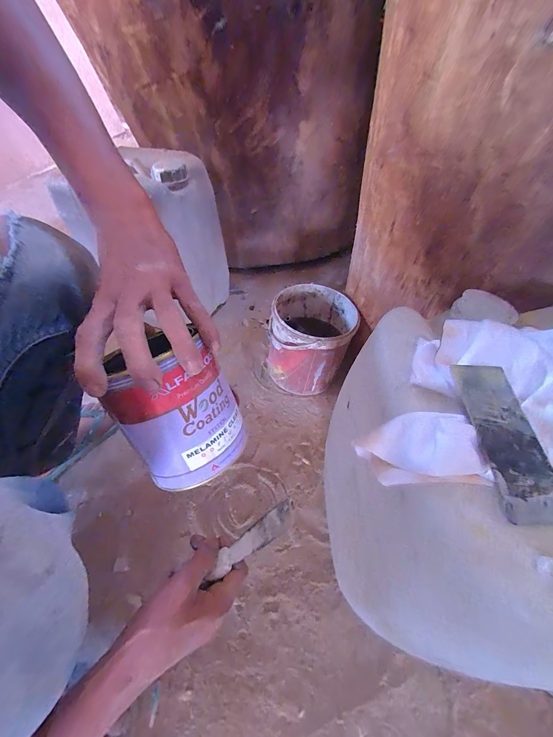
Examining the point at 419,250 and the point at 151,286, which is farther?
the point at 419,250

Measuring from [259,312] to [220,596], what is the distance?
0.71 meters

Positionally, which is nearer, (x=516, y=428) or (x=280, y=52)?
(x=516, y=428)

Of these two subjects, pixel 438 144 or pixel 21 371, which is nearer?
pixel 21 371

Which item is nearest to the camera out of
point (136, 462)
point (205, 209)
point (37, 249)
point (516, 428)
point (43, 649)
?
point (43, 649)

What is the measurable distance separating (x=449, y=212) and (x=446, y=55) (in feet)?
0.46

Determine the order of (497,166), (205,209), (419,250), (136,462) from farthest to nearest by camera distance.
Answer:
(205,209)
(136,462)
(419,250)
(497,166)

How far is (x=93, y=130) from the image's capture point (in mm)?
238

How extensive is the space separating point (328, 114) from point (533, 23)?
0.60m

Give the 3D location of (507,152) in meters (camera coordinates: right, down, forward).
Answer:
(0.224, -0.209, 0.271)

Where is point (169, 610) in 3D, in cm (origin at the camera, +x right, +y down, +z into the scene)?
(-10.0, 22.7, 26.3)

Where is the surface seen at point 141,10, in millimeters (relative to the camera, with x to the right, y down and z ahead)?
(-217, -575, 449)

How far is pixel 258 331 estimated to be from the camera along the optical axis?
0.81 m

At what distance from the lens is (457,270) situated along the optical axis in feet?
1.16

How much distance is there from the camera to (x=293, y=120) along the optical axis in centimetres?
68.9

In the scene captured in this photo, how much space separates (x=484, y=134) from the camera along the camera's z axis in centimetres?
28.3

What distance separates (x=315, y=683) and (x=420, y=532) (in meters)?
0.38

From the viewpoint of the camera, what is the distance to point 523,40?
0.23 metres

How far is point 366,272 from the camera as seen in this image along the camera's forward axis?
1.740ft

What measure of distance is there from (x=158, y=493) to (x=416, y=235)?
0.61 m

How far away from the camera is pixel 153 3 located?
44.3 centimetres

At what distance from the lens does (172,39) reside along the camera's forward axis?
1.586 feet

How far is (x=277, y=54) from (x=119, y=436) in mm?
863
